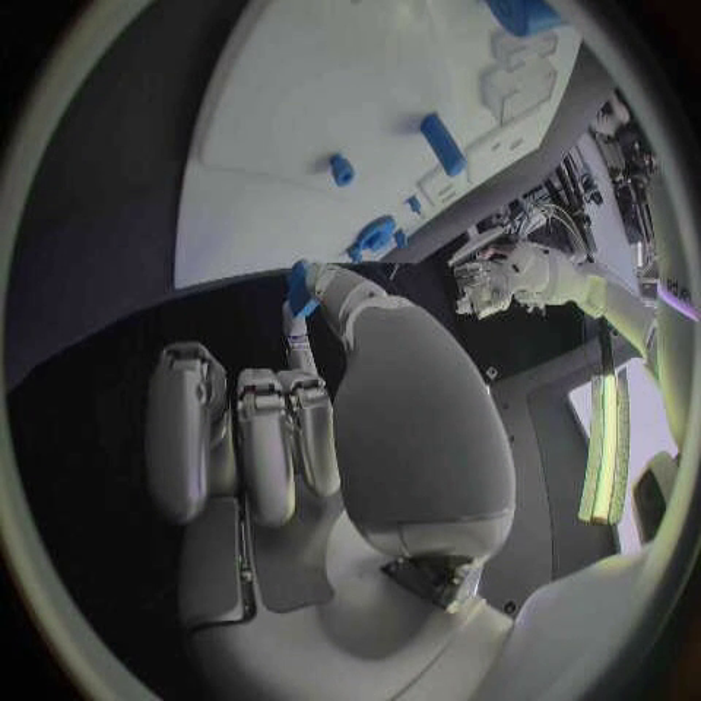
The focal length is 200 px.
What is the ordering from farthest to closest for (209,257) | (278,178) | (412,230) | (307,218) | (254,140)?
(412,230) > (307,218) > (209,257) > (278,178) > (254,140)

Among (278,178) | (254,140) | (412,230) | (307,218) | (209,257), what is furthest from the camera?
(412,230)

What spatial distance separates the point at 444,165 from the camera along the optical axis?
98 mm

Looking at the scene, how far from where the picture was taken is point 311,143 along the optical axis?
3.28 inches

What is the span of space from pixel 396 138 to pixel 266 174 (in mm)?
89

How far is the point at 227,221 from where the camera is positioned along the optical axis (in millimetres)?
114

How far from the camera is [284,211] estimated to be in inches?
5.50

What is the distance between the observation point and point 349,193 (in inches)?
6.04

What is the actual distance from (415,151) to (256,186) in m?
0.128

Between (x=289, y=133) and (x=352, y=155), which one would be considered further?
(x=352, y=155)

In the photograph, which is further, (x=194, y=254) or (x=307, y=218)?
(x=307, y=218)

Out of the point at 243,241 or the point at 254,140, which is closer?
the point at 254,140

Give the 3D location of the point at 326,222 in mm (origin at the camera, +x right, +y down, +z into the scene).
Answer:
(-19, -107, 190)

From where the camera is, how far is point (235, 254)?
15.4 centimetres

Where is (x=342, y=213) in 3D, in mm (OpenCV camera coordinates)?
(-3, -115, 190)

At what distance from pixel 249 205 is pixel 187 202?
1.70 inches

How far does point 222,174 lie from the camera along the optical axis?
81 millimetres

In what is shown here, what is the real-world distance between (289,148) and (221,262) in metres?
0.108

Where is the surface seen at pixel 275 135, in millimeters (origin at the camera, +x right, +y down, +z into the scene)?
(-33, -81, 68)

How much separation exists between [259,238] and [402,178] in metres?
0.148

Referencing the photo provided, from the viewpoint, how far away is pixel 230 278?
179 mm

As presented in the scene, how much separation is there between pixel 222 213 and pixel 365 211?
0.515 ft

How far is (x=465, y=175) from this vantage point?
201 millimetres
